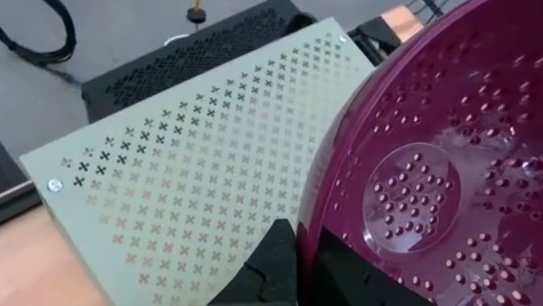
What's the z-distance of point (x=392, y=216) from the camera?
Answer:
Roughly 0.145 metres.
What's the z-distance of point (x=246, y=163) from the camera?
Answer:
Roughly 0.292 metres.
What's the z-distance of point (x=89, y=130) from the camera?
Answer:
Roughly 0.256 metres.
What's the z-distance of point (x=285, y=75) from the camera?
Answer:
Roughly 0.342 metres.
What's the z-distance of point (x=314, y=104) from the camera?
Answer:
Roughly 0.341 metres.
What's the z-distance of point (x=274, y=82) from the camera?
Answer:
Roughly 0.334 metres.
